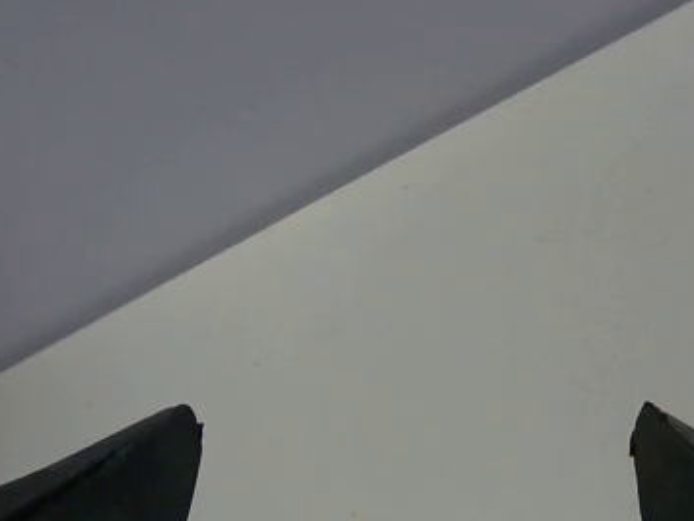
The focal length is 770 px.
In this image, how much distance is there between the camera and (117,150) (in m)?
0.661

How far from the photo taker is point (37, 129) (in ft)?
2.114

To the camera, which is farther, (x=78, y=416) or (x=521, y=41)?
(x=78, y=416)

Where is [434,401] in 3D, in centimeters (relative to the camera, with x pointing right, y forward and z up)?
(5.8, 50.0, -9.4)

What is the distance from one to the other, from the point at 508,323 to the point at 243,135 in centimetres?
28.0

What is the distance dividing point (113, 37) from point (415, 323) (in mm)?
292

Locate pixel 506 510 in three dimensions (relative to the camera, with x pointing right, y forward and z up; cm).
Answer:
(9.2, 42.6, -14.5)

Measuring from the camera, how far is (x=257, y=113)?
0.625 metres

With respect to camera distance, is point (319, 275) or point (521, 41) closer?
point (521, 41)

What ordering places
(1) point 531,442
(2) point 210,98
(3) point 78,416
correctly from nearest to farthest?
(1) point 531,442
(2) point 210,98
(3) point 78,416

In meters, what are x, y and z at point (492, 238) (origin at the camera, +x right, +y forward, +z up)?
(0.103, 0.536, 0.016)

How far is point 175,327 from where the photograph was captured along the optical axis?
745 millimetres

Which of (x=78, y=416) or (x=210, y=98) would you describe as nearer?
(x=210, y=98)

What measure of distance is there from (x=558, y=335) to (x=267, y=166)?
312mm

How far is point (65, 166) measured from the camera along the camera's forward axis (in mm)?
678

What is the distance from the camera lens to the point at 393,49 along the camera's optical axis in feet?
1.883

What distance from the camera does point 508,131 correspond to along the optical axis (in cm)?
57.9

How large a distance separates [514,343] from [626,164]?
140mm

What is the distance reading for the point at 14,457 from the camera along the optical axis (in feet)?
2.710

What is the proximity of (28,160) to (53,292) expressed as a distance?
194 millimetres

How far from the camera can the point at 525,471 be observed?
0.430m

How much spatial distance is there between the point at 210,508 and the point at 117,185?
0.947 ft

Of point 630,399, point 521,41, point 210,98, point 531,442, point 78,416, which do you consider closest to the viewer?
point 630,399
